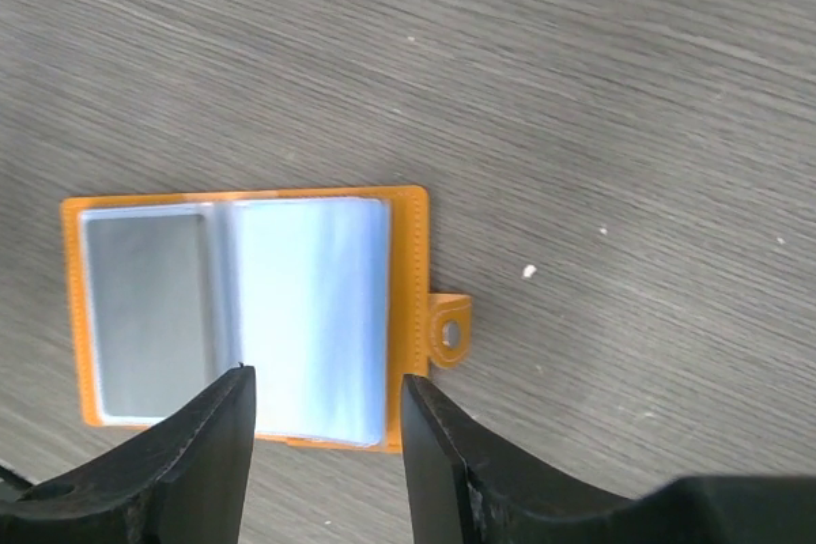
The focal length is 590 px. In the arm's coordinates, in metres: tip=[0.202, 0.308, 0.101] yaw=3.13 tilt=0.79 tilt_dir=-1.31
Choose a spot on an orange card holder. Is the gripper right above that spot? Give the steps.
Orange card holder: pixel (429, 318)
Spot straight below the gripper: (379, 340)
Offset right in the picture ≈ 0.017 m
Offset up in the picture ≈ 0.008 m
Picture right, in the arm's axes = (cos(yaw), sin(yaw)) = (cos(3.13), sin(3.13)) = (-1.000, 0.012)
Picture up, in the arm's axes = (-sin(yaw), cos(yaw)) = (-0.012, -1.000)
Move = offset right × picture right + offset up × picture up = 0.017 × (-1.000, 0.012) + 0.008 × (-0.012, -1.000) = (-0.017, -0.008) m
Goal = tip + move = (0.202, 0.308) + (-0.017, -0.008) = (0.185, 0.300) m
Length of the move = √((-0.017)² + (-0.008)²) = 0.019 m
Lined up (within 0.02 m)? 0.019 < 0.02, so yes
